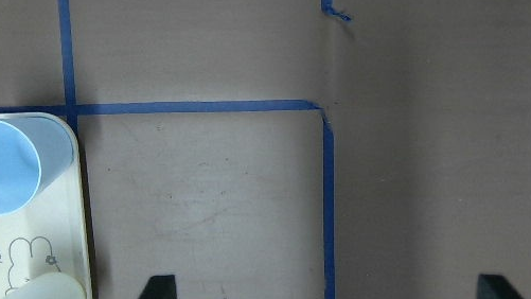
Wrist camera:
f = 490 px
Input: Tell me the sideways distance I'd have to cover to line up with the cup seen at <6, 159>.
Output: Left 10.8 inches.
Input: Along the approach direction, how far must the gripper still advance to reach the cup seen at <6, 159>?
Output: Approximately 11.2 inches.
